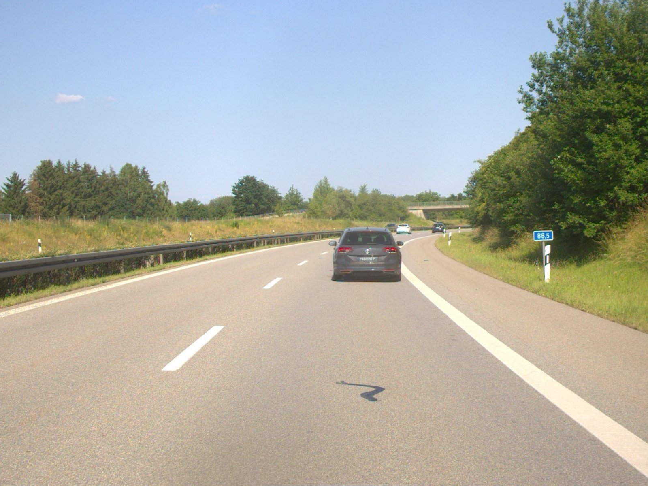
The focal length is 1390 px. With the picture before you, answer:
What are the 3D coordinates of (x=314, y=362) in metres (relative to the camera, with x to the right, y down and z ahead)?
(-0.10, 1.27, 14.85)

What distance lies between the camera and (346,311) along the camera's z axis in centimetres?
2308

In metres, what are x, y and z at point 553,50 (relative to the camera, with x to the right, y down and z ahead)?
(8.02, -6.67, 48.34)

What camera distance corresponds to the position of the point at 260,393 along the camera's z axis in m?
12.3

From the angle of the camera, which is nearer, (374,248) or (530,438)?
(530,438)

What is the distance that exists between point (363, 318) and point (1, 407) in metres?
10.7

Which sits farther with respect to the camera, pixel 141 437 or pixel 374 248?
pixel 374 248

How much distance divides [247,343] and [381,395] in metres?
4.98

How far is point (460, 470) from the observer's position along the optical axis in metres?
8.56

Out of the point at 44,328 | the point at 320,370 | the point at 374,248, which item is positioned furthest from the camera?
the point at 374,248

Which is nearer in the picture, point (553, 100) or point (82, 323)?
point (82, 323)

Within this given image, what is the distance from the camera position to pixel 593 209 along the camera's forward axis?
158ft

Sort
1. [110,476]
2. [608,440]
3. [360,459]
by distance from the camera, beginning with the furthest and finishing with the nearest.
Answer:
[608,440] > [360,459] > [110,476]

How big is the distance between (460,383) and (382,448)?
3.89 metres

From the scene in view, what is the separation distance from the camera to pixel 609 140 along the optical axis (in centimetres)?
4416

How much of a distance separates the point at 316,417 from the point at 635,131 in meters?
35.1

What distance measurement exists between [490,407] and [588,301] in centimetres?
1453

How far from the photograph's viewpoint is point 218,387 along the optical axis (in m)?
12.6

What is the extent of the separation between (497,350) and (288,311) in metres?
7.14

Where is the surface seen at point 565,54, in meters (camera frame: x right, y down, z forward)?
(8.34, -6.47, 47.83)

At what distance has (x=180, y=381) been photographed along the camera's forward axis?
13.0m

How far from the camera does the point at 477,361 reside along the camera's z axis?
49.2 feet

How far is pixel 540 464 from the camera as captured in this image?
8.73 m
